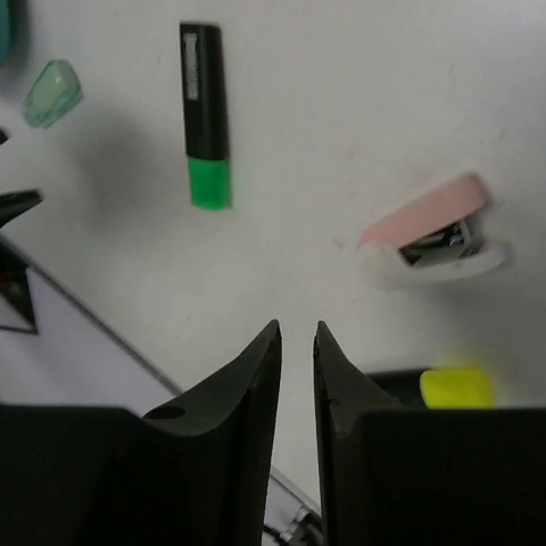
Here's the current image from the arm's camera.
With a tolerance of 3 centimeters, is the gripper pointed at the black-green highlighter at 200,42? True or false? false
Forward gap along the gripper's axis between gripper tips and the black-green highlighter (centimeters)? 16.7 centimeters
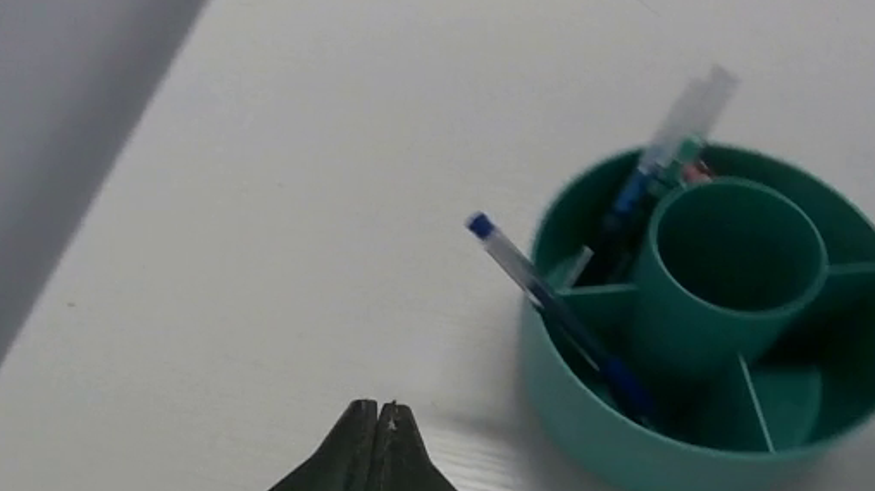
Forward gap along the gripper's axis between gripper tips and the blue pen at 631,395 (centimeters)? 7.9 centimeters
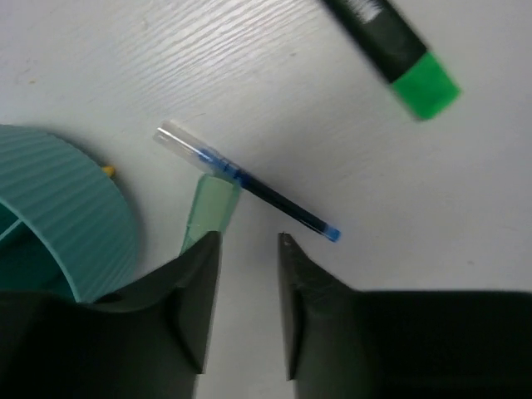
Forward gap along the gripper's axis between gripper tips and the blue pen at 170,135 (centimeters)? 8.5 centimeters
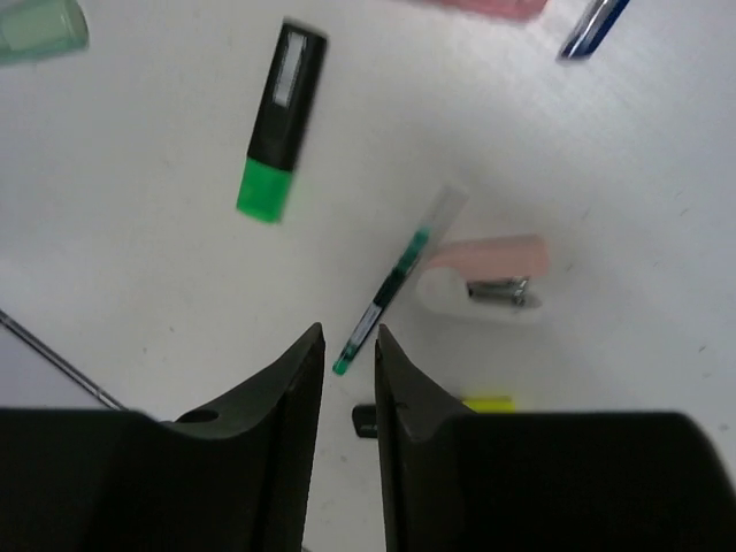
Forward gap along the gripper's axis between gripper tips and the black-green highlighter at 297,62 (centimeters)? 14.7 centimeters
